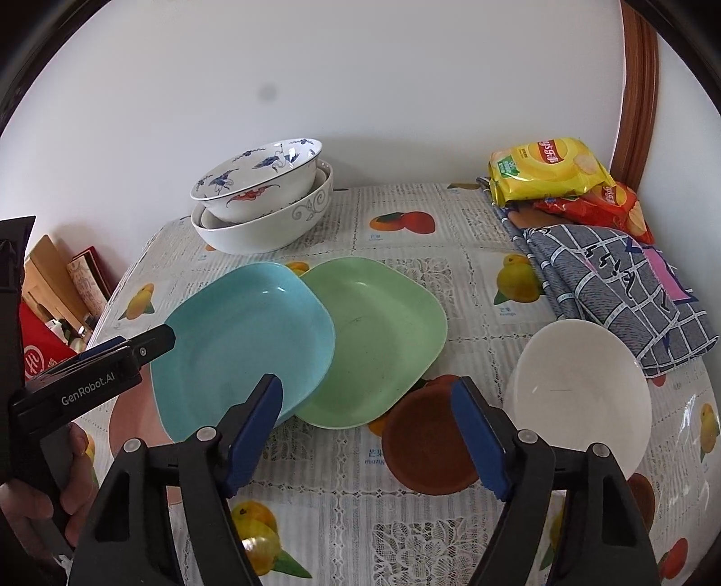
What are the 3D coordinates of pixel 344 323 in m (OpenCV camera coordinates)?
(-0.020, 0.014, 0.251)

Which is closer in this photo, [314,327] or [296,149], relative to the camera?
[314,327]

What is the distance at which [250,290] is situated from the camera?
227mm

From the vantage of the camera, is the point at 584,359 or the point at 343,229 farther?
the point at 343,229

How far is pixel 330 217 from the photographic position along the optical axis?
37.1 centimetres

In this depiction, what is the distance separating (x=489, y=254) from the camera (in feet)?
0.958

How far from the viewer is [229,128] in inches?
13.56

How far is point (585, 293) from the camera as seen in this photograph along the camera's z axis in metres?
0.186

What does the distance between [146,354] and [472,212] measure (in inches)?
15.69

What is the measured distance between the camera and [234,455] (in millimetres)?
64

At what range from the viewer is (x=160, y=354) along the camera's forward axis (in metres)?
0.148

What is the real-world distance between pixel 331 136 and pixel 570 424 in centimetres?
47.2

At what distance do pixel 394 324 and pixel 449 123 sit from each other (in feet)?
1.123

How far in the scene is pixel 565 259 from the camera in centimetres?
21.2

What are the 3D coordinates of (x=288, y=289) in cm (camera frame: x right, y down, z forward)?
(-6.1, -1.5, 21.3)

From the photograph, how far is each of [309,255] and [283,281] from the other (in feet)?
0.337

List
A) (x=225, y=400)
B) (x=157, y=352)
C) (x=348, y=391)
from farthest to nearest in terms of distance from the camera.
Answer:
(x=348, y=391) > (x=225, y=400) > (x=157, y=352)

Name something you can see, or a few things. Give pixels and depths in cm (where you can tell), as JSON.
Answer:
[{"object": "plain white bowl", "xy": [581, 392], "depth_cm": 17.2}, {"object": "green plate", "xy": [379, 334], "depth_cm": 24.1}, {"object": "blue plate", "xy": [244, 343], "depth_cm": 20.8}, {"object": "folded checked cloth", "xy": [622, 289]}, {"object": "brown saucer", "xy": [428, 442], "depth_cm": 16.0}]
